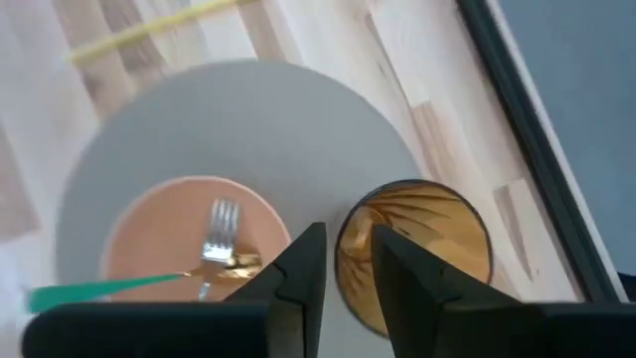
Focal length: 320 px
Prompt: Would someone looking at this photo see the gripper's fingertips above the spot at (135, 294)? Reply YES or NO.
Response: YES.

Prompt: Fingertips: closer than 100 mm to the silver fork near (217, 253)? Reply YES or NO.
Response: NO.

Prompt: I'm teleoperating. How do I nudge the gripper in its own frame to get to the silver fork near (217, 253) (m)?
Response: Left: 0.104 m, down: 0.109 m and forward: 0.156 m.

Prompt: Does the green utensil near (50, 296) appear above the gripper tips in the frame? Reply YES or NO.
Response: NO.

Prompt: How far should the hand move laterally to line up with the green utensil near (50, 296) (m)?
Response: Left: 0.193 m.

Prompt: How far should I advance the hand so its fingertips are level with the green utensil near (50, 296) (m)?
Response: Roughly 0.079 m.

